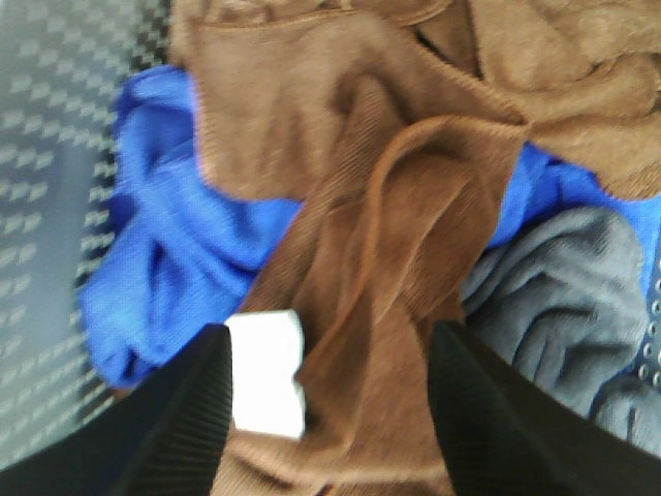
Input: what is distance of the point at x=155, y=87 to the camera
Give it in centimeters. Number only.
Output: 21.2
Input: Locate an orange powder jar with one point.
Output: can't see any orange powder jar
